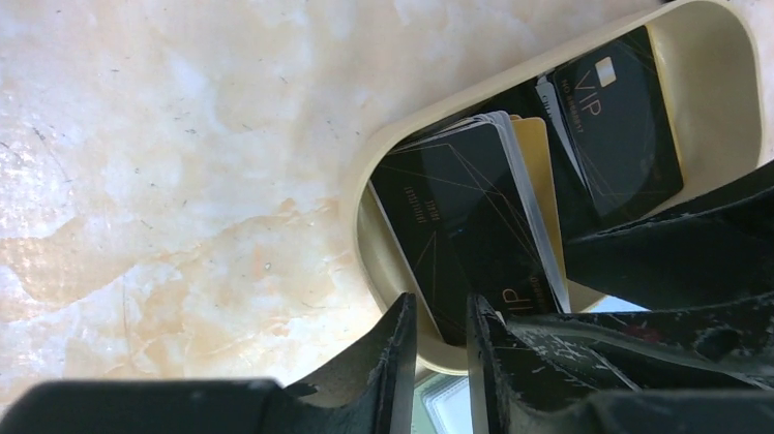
Must the end effector translate rightward to align with the tan oval dish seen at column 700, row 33? Answer in JSON. Answer: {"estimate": true}
How far should I advance the hand so its fingertips are level with the tan oval dish, in cm? Roughly is fine. Answer in JSON. Answer: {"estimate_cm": 11}
